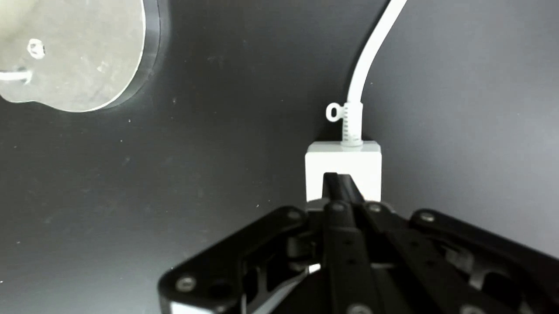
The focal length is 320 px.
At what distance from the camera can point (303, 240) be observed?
121 millimetres

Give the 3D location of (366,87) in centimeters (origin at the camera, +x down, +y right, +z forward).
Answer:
(-5.1, 6.1, 23.0)

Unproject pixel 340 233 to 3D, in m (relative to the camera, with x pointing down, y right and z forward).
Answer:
(0.024, 0.019, 0.102)

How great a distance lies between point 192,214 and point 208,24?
16.1cm

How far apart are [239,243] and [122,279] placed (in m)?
0.284

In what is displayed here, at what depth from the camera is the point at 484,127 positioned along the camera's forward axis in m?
0.220

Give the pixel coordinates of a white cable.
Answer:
[369, 57]

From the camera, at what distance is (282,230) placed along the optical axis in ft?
0.362

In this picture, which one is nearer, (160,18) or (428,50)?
(428,50)

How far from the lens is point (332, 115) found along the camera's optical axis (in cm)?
22.7

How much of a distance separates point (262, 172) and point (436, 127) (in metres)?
0.134

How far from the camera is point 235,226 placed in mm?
282

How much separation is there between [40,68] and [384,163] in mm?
286

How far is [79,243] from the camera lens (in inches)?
12.82

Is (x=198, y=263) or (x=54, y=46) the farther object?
(x=54, y=46)

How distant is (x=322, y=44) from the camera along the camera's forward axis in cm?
22.9

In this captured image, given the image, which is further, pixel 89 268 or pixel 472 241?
pixel 89 268

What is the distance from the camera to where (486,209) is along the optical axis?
0.233m
